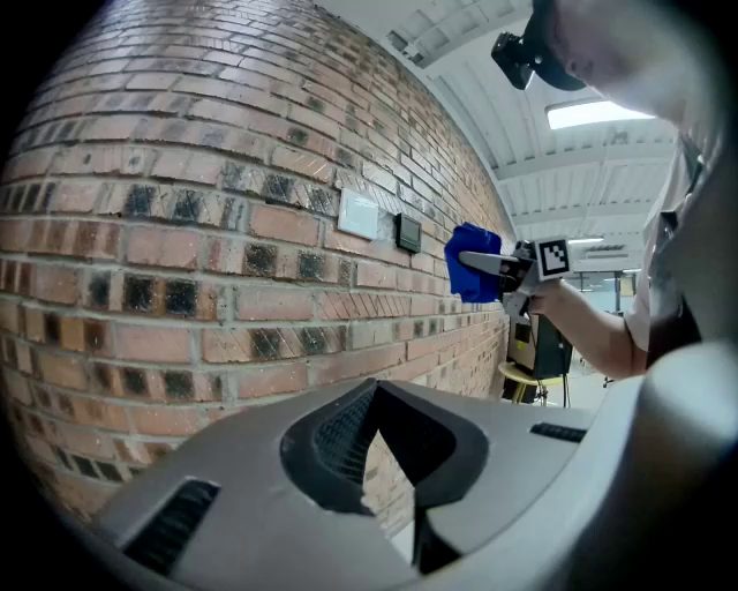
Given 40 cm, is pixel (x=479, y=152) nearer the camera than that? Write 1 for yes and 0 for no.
0
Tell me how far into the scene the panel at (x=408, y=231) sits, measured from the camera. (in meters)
The camera is 0.425 m from the panel at (x=408, y=231).
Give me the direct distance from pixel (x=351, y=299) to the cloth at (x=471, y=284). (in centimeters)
About 21.9 cm, straight-line.
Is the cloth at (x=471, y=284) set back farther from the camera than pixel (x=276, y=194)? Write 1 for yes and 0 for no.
1
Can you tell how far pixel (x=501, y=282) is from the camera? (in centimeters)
Approximately 27.4 cm.
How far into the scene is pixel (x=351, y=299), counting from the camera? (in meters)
0.331 m, roughly.
